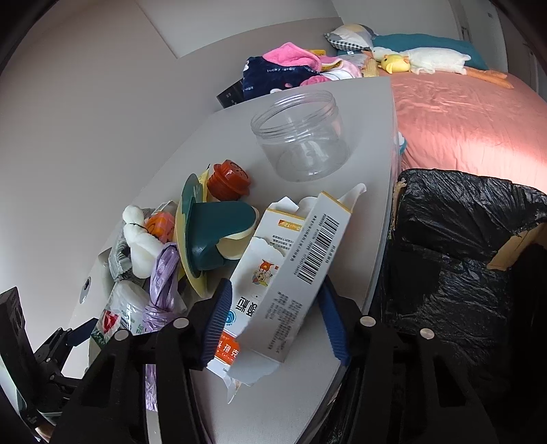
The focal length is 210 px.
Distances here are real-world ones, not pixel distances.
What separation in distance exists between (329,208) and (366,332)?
7.1 cm

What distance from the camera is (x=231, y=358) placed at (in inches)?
4.36

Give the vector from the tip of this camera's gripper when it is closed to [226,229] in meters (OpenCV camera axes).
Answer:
(-0.034, -0.037, 0.012)

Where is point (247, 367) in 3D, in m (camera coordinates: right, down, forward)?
(-0.011, 0.059, 0.075)

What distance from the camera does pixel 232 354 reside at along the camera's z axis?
0.112m

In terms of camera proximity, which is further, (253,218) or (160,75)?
(160,75)

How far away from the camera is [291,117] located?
0.582 ft

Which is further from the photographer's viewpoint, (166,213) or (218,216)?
(166,213)

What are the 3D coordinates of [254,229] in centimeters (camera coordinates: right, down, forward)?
(-1.4, 0.0, 15.1)

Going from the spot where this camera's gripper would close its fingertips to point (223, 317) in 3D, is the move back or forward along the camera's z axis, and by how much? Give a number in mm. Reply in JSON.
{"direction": "back", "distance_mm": 31}

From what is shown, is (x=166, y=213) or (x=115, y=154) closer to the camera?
(x=166, y=213)

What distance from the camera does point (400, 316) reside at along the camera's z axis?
307 mm

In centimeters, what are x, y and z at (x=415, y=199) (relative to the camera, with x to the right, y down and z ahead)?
(20.8, -4.4, 25.5)

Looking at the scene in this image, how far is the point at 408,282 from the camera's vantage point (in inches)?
11.98

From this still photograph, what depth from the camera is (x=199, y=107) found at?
1.655ft

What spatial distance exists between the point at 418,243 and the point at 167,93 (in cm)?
66.3

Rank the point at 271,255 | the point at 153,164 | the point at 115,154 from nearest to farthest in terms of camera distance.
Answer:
the point at 271,255 < the point at 115,154 < the point at 153,164

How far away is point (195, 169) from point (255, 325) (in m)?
0.303

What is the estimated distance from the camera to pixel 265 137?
0.163 metres

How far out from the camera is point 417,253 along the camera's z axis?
303mm

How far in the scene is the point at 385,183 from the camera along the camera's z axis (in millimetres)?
150

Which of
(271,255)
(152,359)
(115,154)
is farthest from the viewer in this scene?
(115,154)

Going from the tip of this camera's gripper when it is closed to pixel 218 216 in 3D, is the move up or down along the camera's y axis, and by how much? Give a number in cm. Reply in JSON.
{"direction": "up", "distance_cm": 4.6}

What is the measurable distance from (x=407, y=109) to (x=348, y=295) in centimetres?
88.5

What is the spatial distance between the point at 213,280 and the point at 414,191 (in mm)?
282

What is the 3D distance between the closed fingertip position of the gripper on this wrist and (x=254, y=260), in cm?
2.3

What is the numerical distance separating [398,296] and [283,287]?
12.60 inches
